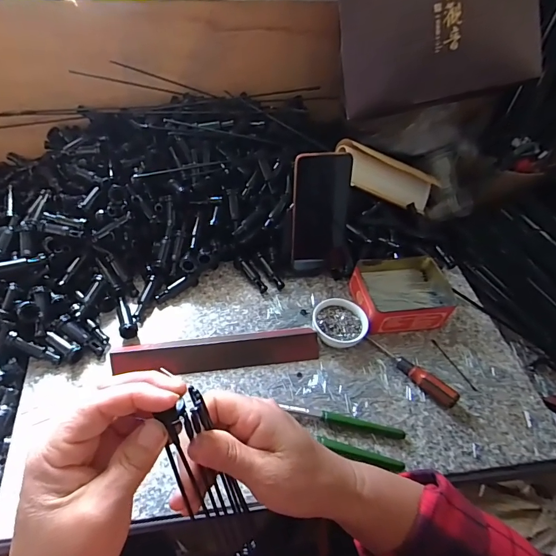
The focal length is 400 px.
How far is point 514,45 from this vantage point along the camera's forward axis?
1.982ft

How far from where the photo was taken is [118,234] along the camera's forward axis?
56.8cm

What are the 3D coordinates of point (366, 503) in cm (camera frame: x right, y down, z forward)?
(6.0, 15.5, 26.5)

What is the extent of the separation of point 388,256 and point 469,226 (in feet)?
0.646

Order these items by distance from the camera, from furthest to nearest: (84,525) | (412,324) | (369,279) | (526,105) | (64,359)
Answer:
(526,105)
(369,279)
(412,324)
(64,359)
(84,525)

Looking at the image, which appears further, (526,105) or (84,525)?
(526,105)

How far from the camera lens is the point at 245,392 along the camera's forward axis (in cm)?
48.1

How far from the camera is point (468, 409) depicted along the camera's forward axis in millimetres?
501

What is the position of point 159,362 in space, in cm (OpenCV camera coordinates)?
(-14.9, 10.7, 47.9)

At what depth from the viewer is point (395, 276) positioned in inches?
24.62

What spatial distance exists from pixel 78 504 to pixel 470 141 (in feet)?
2.642

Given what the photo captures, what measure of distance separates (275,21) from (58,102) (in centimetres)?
37.1

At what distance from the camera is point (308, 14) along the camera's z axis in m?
0.659

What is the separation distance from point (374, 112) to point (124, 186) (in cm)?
39.3

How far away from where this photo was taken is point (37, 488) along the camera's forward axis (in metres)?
0.181

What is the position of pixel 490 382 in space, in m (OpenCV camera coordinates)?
(0.276, 0.139, 0.531)

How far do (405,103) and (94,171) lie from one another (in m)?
0.473

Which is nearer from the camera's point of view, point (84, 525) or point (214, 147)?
point (84, 525)

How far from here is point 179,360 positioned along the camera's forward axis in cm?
48.6

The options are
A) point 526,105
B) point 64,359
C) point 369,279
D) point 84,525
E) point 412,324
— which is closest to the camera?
point 84,525

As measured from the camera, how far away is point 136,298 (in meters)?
0.551

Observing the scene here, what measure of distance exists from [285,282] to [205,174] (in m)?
0.209
